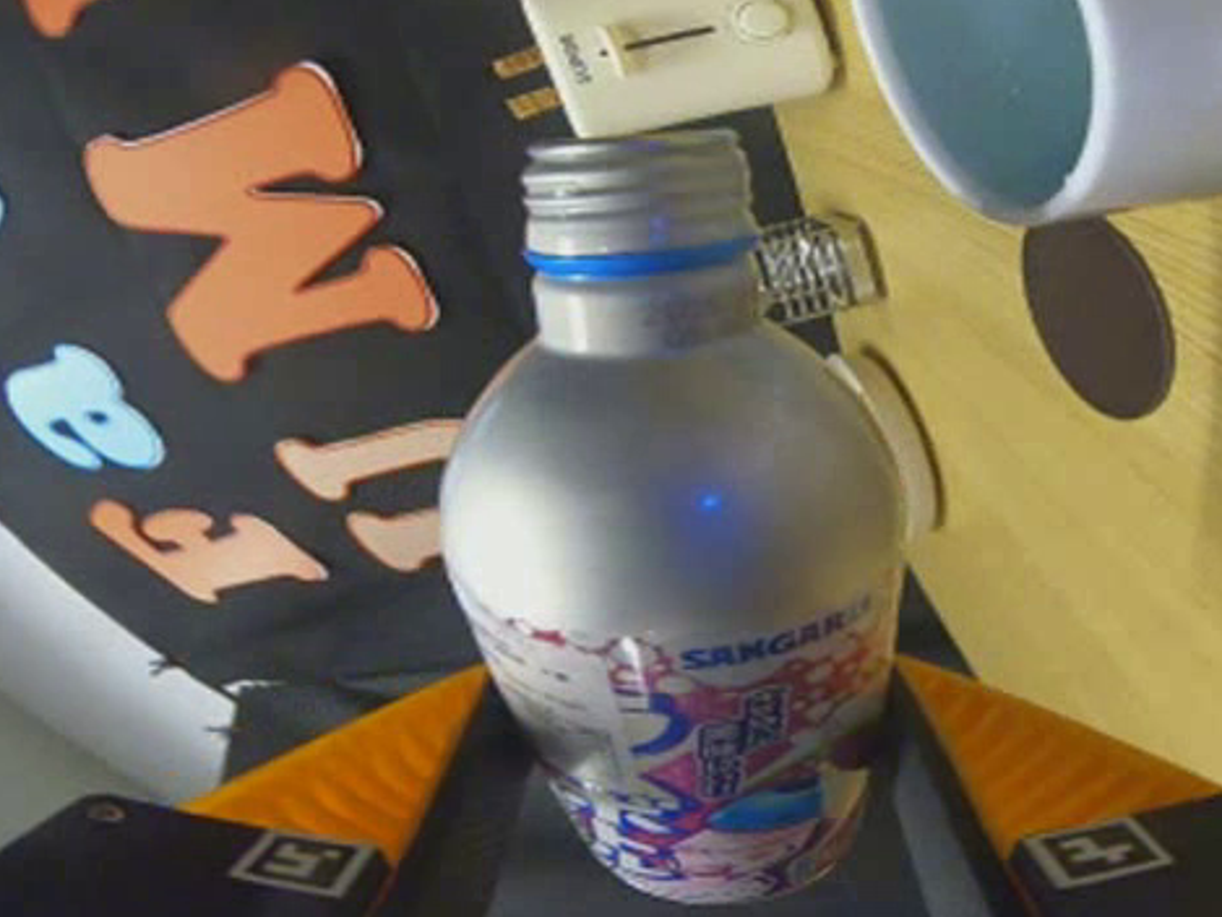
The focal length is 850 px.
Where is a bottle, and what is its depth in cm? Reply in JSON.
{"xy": [665, 478], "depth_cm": 9.6}
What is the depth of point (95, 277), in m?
0.871
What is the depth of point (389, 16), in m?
0.725
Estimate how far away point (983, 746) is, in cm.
10.4
